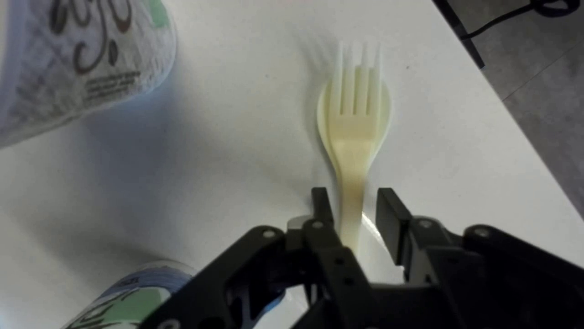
(1) Estimate the camera's range to the surface at x=513, y=69.
Solution: Maybe 99.3 centimetres.
(2) Which is the more distant of the surface at x=321, y=308 and the surface at x=387, y=29?
Solution: My answer is the surface at x=387, y=29.
(3) depth from camera for the surface at x=310, y=71
Solution: 16.5 centimetres from the camera.
(4) Check if the surface at x=345, y=112 is closer to camera than the surface at x=338, y=277.
Solution: No.
(5) How far from the camera would you say the surface at x=385, y=87 is?
Solution: 16.6 centimetres or so.
(6) dist the surface at x=513, y=69 to the surface at x=345, y=112?
Solution: The distance is about 106.9 centimetres.
(7) The surface at x=338, y=277 is how far from the surface at x=387, y=29?
Solution: Just about 12.2 centimetres.
(8) The surface at x=310, y=71 is how far from the surface at x=385, y=87?
Solution: Around 3.8 centimetres, point to point.
